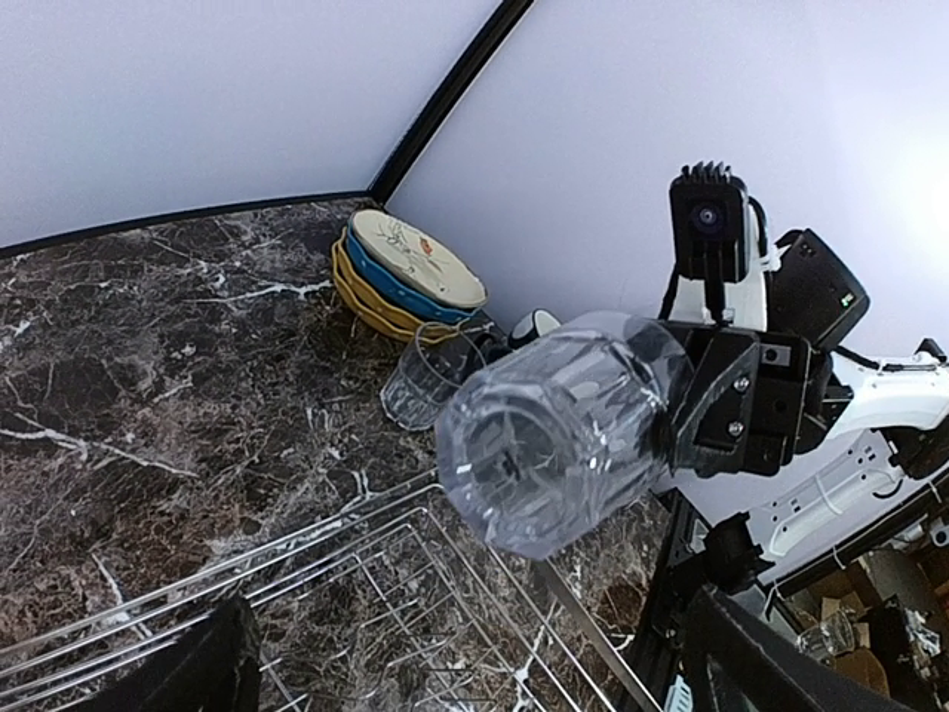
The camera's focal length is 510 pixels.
The along-axis distance from the fingertips to the dish rack located at (387, 611) works out to 7.7 in.
To center on the dish rack located at (387, 611), the arm must translate left.
